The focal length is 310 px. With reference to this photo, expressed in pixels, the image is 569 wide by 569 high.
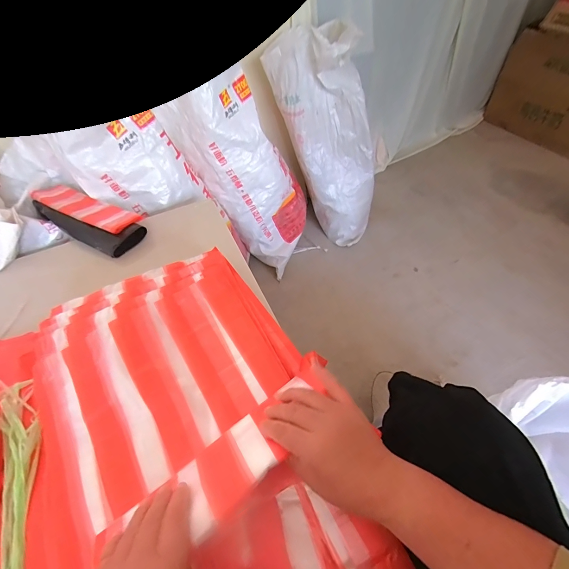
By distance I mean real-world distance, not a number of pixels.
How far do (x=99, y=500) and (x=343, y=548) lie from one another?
0.917 feet

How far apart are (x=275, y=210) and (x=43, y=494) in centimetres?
86.8

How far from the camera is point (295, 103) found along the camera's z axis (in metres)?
0.884

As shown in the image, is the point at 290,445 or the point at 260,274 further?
the point at 260,274

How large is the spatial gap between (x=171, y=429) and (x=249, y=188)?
0.721m

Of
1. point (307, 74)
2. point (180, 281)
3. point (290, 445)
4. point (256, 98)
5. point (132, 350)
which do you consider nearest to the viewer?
point (290, 445)

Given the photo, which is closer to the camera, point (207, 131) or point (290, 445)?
point (290, 445)

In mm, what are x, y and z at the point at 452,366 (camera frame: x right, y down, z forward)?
(490, 240, 908)

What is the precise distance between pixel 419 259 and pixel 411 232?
0.446ft

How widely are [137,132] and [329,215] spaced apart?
2.243ft

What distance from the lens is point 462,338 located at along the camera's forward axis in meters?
0.933

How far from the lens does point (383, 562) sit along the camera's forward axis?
12.48 inches

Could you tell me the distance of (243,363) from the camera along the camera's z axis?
447 millimetres

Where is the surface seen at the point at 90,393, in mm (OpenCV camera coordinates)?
(-262, 146, 419)

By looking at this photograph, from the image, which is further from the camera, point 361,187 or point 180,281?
point 361,187

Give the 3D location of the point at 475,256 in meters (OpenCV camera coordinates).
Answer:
(0.657, -0.095, 1.073)

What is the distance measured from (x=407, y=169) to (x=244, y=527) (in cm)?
146.1

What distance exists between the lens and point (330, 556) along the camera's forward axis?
0.326m

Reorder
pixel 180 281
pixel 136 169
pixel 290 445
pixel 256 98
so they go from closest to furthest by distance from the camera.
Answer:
pixel 290 445 < pixel 180 281 < pixel 136 169 < pixel 256 98

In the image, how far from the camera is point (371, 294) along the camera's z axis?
1095 millimetres

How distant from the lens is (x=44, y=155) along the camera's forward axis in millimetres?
738

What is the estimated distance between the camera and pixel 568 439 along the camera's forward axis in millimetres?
605

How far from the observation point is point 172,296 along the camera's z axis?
0.495 m
